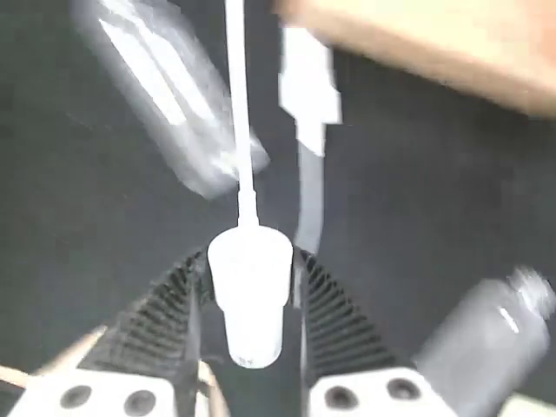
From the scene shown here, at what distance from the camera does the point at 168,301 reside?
0.330 feet

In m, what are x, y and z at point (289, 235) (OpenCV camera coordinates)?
(0.010, 0.020, 0.243)

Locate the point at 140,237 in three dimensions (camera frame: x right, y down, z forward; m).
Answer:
(-0.079, 0.020, 0.235)

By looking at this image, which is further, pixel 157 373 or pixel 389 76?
pixel 389 76

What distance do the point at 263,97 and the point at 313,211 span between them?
7.4 cm

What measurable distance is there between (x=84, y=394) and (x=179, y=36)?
18.5 cm

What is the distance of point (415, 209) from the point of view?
24.7 centimetres

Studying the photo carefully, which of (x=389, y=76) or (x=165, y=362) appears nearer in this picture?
(x=165, y=362)

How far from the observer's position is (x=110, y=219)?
0.757ft

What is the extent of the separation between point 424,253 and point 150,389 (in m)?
0.215

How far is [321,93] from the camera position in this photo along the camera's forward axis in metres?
0.222

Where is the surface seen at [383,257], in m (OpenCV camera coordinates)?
(0.071, 0.035, 0.252)

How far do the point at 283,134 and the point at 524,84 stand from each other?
12.2cm

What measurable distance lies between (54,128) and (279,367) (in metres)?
0.201

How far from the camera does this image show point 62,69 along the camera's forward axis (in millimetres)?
211

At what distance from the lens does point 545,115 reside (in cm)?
23.4

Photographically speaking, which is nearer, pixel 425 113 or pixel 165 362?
pixel 165 362

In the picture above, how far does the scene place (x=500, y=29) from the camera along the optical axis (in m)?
0.225

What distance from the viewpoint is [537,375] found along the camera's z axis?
27.7 centimetres

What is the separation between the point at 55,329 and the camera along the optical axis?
243mm

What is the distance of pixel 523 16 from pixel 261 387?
0.915 ft
